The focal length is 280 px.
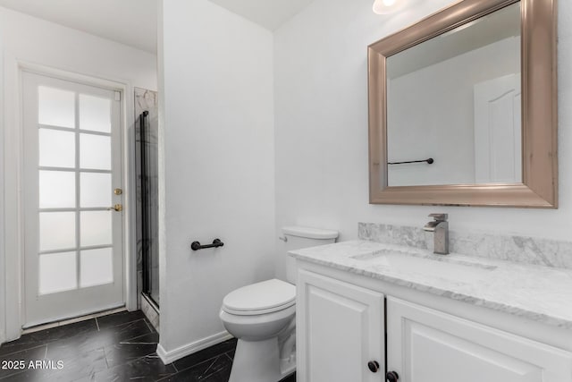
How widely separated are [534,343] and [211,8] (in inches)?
91.1

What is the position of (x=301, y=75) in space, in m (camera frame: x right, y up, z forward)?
(0.11, 0.82, 2.00)

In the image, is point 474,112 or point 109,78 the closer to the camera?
point 474,112

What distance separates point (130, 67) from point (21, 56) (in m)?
0.74

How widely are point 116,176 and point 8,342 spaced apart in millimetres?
1393

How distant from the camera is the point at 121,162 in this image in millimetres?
2578

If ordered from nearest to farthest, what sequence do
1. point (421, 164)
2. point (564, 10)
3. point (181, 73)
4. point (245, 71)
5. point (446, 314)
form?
point (446, 314)
point (564, 10)
point (421, 164)
point (181, 73)
point (245, 71)

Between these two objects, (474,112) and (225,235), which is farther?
(225,235)

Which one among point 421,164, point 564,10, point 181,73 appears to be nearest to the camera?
point 564,10

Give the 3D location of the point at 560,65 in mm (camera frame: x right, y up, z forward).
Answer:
(952, 433, 975)

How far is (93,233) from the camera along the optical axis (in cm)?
245

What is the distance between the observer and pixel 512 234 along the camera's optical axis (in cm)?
108

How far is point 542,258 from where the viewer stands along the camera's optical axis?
1.00 meters

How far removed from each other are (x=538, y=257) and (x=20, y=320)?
124 inches

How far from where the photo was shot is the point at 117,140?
101 inches

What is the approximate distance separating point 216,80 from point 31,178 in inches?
65.0

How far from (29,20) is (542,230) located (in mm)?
3369

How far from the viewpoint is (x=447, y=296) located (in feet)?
2.49

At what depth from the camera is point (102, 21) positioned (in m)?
2.20

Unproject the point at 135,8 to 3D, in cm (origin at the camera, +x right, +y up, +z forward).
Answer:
(-111, 134, 207)

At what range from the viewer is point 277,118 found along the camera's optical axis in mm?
2223

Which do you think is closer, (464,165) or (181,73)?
(464,165)

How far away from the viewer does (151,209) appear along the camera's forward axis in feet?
7.97
